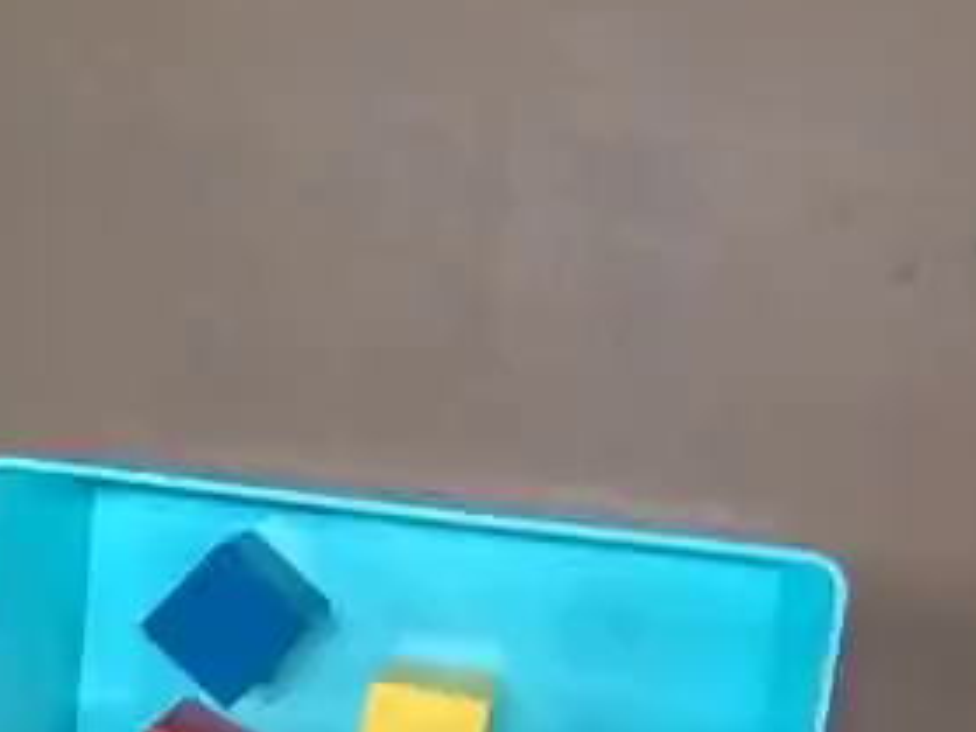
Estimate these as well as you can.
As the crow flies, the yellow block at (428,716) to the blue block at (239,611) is 86 millimetres.
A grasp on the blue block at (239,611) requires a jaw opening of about 58 millimetres.
